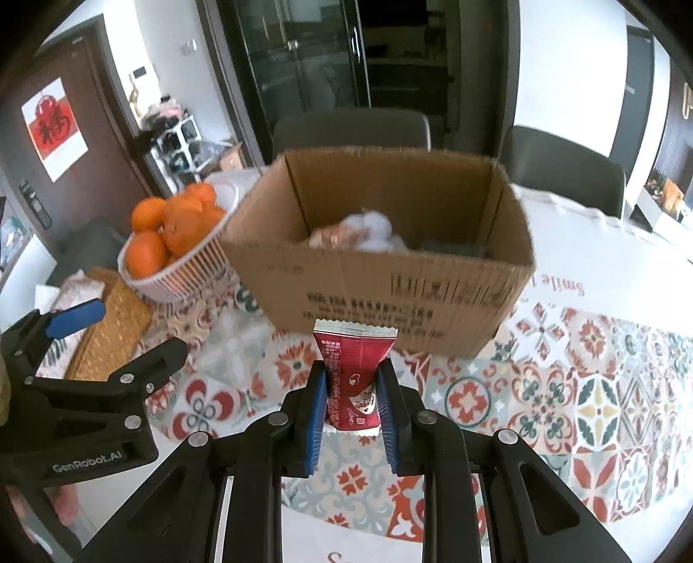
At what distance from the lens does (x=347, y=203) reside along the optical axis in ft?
0.992

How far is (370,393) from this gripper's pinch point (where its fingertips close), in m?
0.019

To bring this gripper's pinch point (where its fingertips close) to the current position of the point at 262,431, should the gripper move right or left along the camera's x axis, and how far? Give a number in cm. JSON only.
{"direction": "left", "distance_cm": 2.7}

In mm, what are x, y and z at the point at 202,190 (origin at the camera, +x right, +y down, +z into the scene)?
(-271, -198, 406)

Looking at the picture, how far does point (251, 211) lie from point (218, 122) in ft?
5.419

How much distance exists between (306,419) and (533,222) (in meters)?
0.474

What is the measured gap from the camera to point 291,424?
0.242 ft

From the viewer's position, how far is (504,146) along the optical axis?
0.438 metres

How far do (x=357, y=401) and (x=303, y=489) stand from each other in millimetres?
169

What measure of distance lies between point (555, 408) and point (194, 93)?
2063 mm

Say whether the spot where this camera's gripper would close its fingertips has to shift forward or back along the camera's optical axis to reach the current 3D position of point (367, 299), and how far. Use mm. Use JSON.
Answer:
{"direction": "forward", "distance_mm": 75}

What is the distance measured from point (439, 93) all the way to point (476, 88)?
5.491 feet

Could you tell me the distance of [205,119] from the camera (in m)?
1.256

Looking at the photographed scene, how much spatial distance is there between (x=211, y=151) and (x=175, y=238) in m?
1.447

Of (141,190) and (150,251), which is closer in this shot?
(150,251)

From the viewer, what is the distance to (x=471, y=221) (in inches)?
10.88

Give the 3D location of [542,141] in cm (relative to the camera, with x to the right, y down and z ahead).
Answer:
(42.0, -34.5, 39.6)

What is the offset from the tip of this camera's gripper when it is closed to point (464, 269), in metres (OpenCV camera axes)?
(0.067, -0.054, 0.020)

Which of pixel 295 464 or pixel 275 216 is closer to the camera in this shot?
pixel 295 464

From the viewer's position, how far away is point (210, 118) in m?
1.249

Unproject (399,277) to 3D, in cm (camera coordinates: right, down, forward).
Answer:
(3.2, -1.3, 17.1)

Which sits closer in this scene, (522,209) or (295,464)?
(295,464)

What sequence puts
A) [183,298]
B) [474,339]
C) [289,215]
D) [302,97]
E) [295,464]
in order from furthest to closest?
[302,97] → [183,298] → [289,215] → [474,339] → [295,464]

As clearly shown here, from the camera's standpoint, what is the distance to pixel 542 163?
41.7 centimetres

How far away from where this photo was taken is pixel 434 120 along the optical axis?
2375 millimetres

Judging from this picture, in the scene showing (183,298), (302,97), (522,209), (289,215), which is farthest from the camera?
(302,97)

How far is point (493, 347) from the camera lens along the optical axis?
26.3 cm
